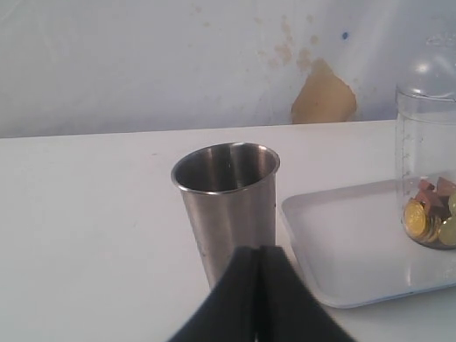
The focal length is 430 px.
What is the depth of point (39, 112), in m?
0.74
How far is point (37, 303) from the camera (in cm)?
37.9
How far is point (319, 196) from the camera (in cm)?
48.9
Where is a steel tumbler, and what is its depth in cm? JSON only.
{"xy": [228, 205], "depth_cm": 30.5}
